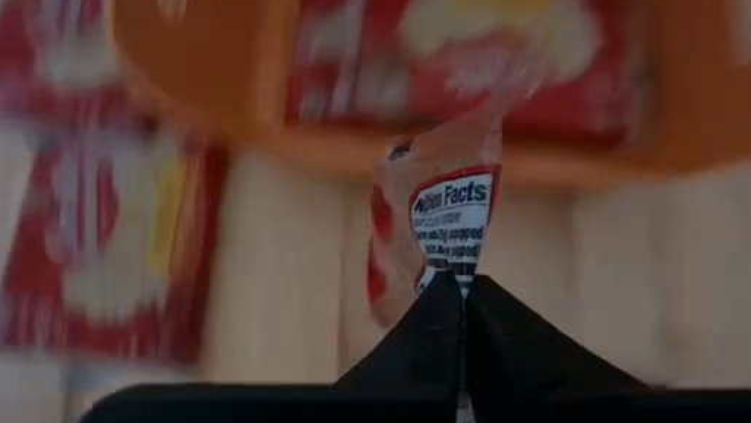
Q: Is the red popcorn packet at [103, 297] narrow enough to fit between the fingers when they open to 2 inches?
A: nope
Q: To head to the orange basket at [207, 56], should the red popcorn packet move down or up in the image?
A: up
